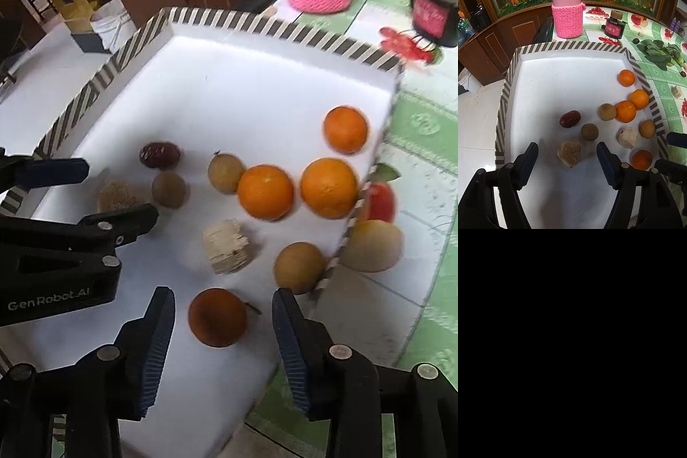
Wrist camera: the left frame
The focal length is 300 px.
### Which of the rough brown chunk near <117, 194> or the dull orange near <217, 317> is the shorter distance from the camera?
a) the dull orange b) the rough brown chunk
a) the dull orange

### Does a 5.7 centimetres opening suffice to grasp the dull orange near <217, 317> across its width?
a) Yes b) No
a) Yes

